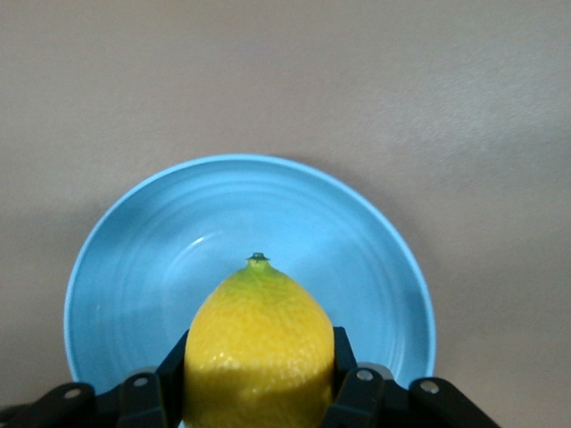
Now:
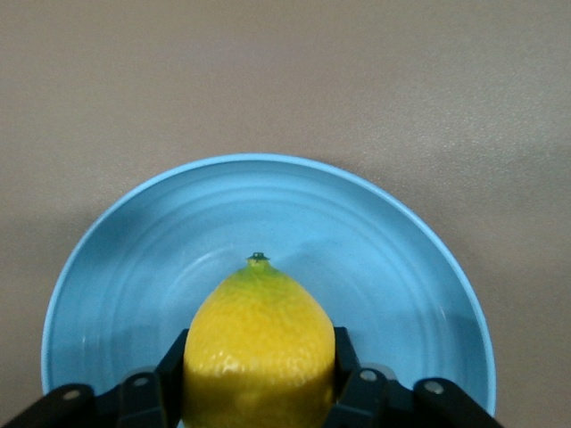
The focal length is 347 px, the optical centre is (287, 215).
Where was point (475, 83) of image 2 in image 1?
[423, 88]
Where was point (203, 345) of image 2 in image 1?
moved
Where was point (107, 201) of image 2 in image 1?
[112, 194]
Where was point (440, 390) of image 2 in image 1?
on the gripper
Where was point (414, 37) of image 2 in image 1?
[371, 48]
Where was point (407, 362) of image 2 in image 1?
[368, 322]
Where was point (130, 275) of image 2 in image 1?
[135, 256]
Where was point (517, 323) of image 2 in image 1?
[459, 288]
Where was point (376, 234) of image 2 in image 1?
[340, 218]
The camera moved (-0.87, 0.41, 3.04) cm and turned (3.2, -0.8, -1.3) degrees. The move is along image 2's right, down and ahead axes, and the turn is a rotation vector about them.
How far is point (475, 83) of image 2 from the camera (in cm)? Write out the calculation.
In image 1: (423, 88)
Lens distortion: small
Without the rotation = (423, 88) rotated by (-3.2, 0.8, 1.3) degrees = (429, 112)
Parallax in x = 429 - 475 = -46 px
Pixels from centre = 429 - 287 = 142 px
Depth = (focal length * move right - pixels from centre * move ahead) / parallax = (347 * (-0.87) - 142 * 3.04) / (-46) = (-301.89 - 431.68) / (-46) = -733.57 / (-46) = 15.9 cm
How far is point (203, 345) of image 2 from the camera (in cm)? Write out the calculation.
In image 1: it moved, so can't triangulate
Estimated depth: about 11.7 cm
